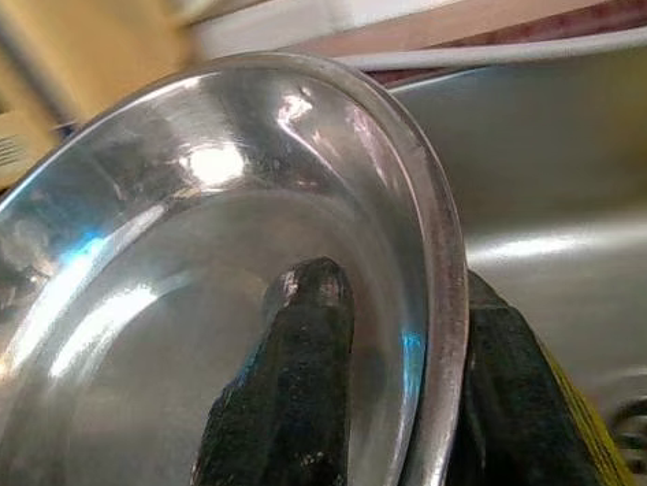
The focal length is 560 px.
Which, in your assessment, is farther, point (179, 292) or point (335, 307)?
point (179, 292)

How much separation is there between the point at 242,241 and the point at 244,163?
23 mm

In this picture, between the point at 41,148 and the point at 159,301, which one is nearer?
the point at 159,301

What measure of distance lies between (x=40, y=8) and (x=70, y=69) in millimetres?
29

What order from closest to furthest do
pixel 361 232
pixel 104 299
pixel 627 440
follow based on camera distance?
pixel 361 232, pixel 104 299, pixel 627 440

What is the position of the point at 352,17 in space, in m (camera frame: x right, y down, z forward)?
(0.021, -0.161, 0.388)

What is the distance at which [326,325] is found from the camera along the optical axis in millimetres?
75

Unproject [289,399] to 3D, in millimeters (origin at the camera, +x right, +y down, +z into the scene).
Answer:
(-4, 18, 64)

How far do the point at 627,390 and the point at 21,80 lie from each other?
0.360m

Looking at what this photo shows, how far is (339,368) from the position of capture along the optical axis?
0.219 feet

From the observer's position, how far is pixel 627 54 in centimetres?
27.8

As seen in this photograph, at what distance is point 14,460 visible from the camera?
0.524 ft

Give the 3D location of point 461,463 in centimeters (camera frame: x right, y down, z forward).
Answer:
(1.7, 2.6, 6.4)

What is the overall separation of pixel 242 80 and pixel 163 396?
0.086 metres

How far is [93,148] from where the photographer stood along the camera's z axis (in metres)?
0.174

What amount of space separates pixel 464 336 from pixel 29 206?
0.162 meters

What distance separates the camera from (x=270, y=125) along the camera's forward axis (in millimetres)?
144

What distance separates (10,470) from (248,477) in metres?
0.137

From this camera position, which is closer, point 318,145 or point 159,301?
point 318,145

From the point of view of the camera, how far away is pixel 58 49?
0.268m

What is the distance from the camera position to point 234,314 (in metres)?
0.143

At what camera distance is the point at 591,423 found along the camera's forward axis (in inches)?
2.45

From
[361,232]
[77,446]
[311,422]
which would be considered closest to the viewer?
[311,422]
